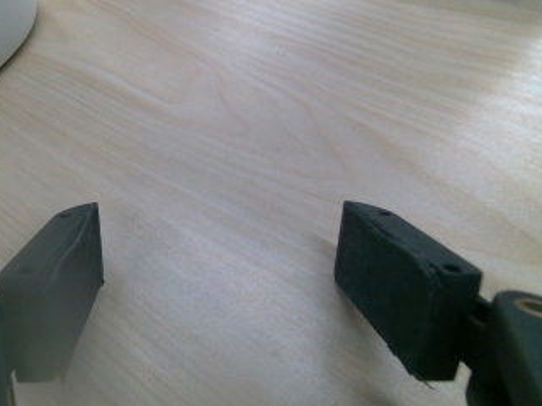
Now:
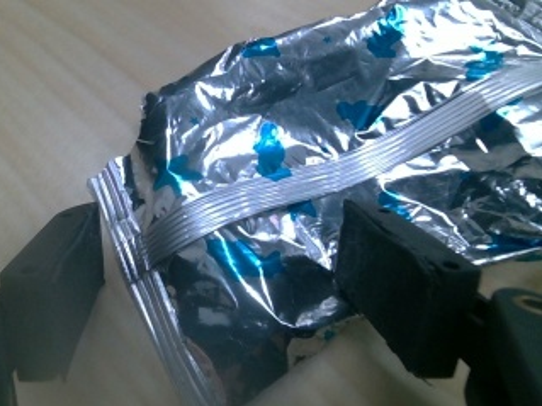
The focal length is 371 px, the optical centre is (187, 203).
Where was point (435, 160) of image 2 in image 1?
out of view
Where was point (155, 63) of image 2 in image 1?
out of view
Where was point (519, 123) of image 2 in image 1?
out of view
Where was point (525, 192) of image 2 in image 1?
out of view
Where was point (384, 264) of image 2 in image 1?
on the gripper
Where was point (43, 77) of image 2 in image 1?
out of view
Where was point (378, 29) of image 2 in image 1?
out of view
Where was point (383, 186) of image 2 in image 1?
out of view
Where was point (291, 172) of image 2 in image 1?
out of view
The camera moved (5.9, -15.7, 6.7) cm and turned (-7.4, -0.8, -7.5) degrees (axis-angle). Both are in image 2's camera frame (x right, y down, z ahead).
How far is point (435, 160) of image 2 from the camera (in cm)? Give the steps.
Match in image 1: out of view, so can't triangulate
Depth by eye ≈ 9.3 cm
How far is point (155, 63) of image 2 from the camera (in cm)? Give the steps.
Match in image 1: out of view, so can't triangulate
Depth by eye ≈ 14.2 cm
